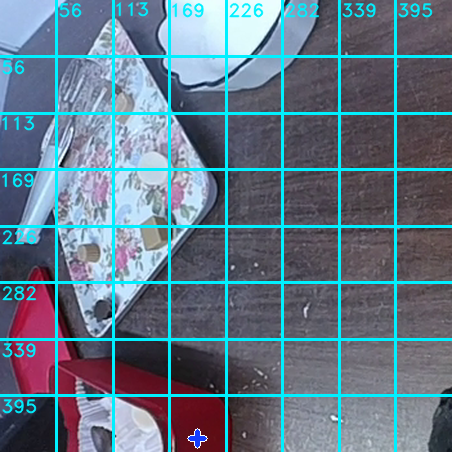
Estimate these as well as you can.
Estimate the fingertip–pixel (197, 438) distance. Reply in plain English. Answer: That's about 199 mm.
